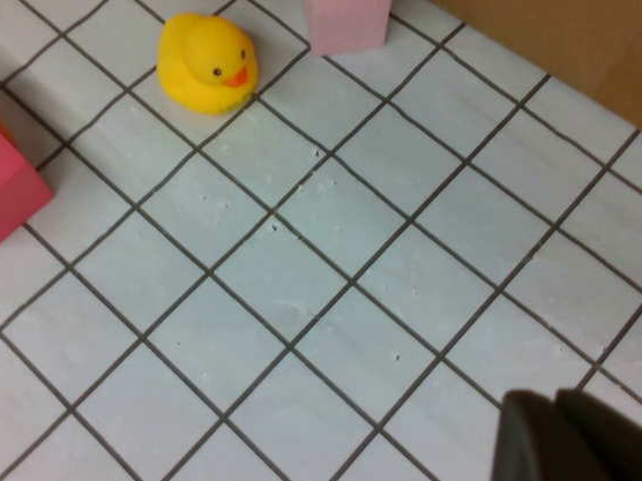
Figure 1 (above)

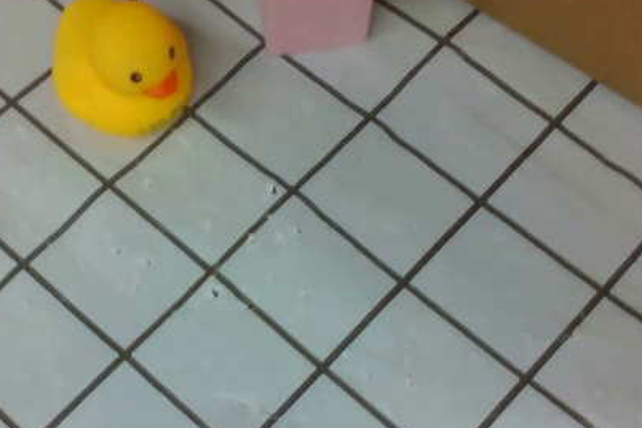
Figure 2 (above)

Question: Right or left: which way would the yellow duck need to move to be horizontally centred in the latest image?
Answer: right

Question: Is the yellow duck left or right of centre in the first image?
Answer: left

